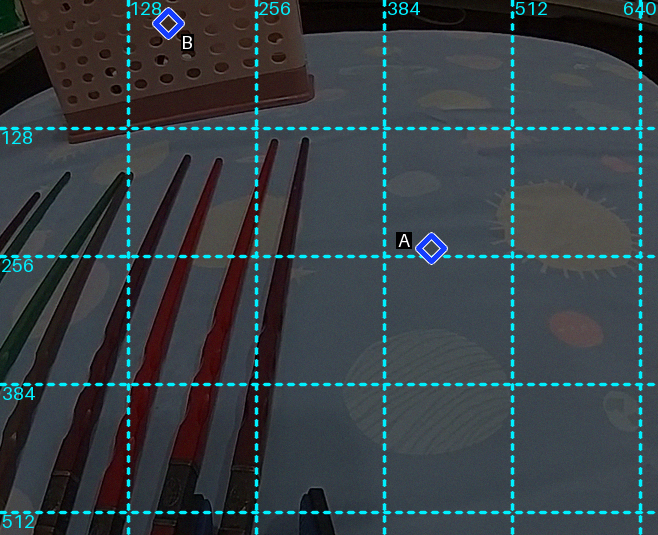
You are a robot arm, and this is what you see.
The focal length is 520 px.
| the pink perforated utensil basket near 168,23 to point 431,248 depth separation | 4.2 inches |
